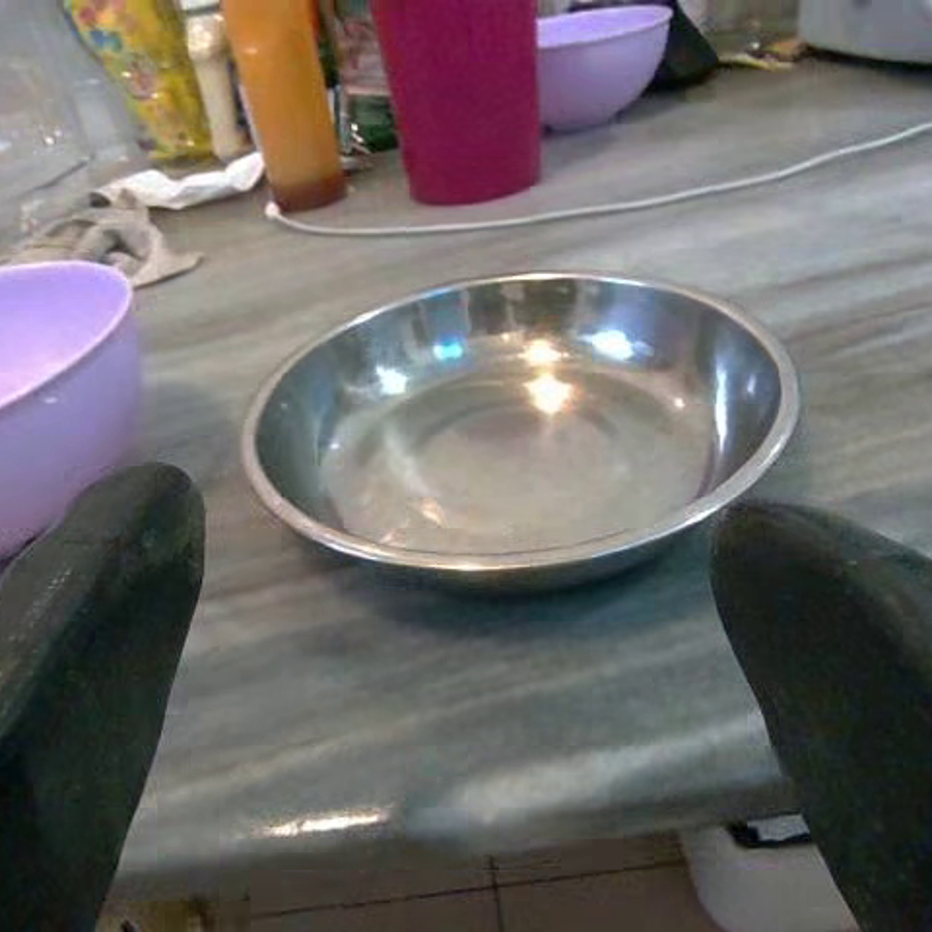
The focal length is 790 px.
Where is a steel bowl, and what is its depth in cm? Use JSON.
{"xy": [519, 432], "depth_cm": 25.1}
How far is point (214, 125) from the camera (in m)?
0.624
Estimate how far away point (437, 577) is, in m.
0.174
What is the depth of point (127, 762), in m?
0.076
